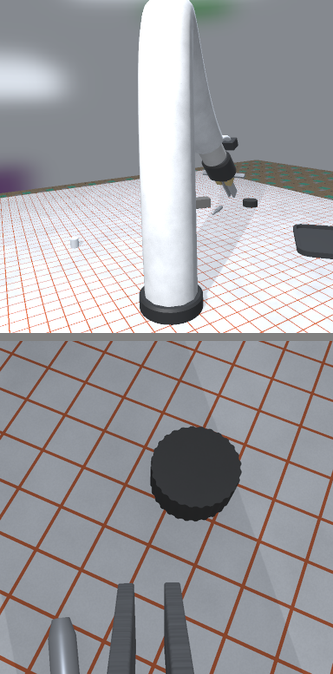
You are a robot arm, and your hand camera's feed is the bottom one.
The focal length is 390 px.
gap fingertips the cap: 7.2 centimeters
